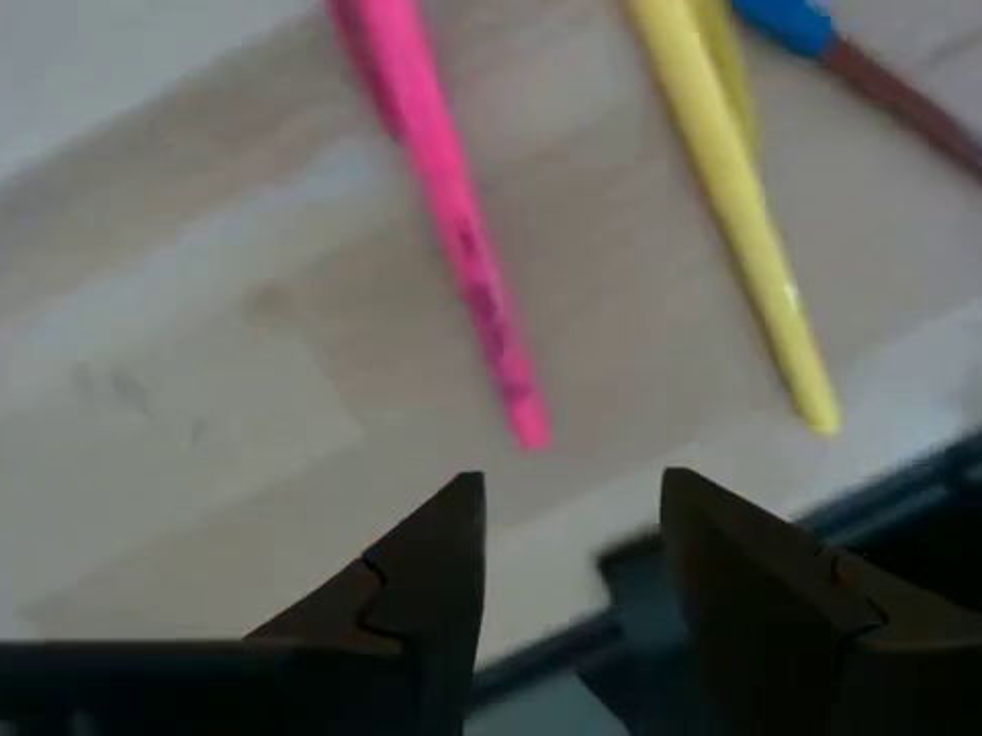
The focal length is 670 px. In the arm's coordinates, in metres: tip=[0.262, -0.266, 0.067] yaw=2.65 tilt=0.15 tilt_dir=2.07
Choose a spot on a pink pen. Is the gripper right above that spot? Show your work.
Pink pen: pixel (406, 99)
Spot straight below the gripper: (510, 325)
Gap right in the image ~ -0.025 m
Gap up in the image ~ 0.057 m
Image right, in the arm's axes = (cos(yaw), sin(yaw)) = (cos(2.65), sin(2.65)) = (-0.882, 0.472)
Image up, in the arm's axes = (-sin(yaw), cos(yaw)) = (-0.472, -0.882)
Move = gap right * image right + gap up * image up = -0.025 * (-0.882, 0.472) + 0.057 * (-0.472, -0.882) = (-0.005, -0.062) m
Target = tip + move = (0.262, -0.266) + (-0.005, -0.062) = (0.257, -0.328) m
Distance to move = sqrt((-0.005)**2 + (-0.062)**2) = 0.062 m
Lined up (within 0.02 m)? 0.062 >= 0.02, so no
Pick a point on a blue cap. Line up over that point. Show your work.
Blue cap: pixel (796, 33)
Spot straight below the gripper: (510, 325)
Gap right in the image ~ 0.071 m
Gap up in the image ~ 0.071 m
Image right, in the arm's axes = (cos(yaw), sin(yaw)) = (cos(2.65), sin(2.65)) = (-0.882, 0.472)
Image up, in the arm's axes = (-sin(yaw), cos(yaw)) = (-0.472, -0.882)
Move = gap right * image right + gap up * image up = 0.071 * (-0.882, 0.472) + 0.071 * (-0.472, -0.882) = (-0.096, -0.029) m
Target = tip + move = (0.262, -0.266) + (-0.096, -0.029) = (0.166, -0.295) m
Distance to move = sqrt((-0.096)**2 + (-0.029)**2) = 0.100 m
Lined up already (within 0.02 m)? 0.100 >= 0.02, so no
